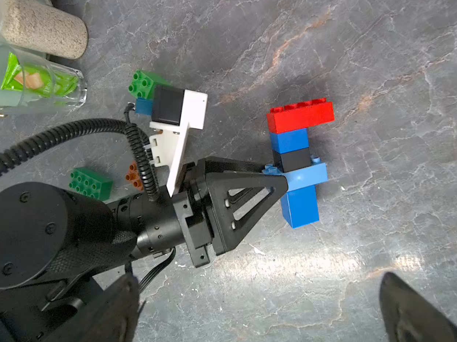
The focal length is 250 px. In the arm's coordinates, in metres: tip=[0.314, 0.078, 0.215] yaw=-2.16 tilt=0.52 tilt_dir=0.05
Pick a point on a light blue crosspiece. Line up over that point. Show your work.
Light blue crosspiece: at (307, 177)
Where the gripper would land: (314, 188)
Error right in the image ~ -0.007 m
Error up in the image ~ 0.011 m
Image right, in the arm's axes = (cos(yaw), sin(yaw)) = (cos(-2.16), sin(-2.16)) = (-0.556, -0.831)
Image up, in the arm's axes = (-sin(yaw), cos(yaw)) = (0.831, -0.556)
Move = error right * image right + error up * image up = -0.007 * (-0.556, -0.831) + 0.011 * (0.831, -0.556) = (0.013, 0.000) m
Target = tip + move = (0.314, 0.078) + (0.013, 0.000) = (0.327, 0.078) m
Length of the move = sqrt(0.013**2 + 0.000**2) = 0.013 m
Lined up before moving (within 0.02 m)? 0.013 < 0.02, so yes
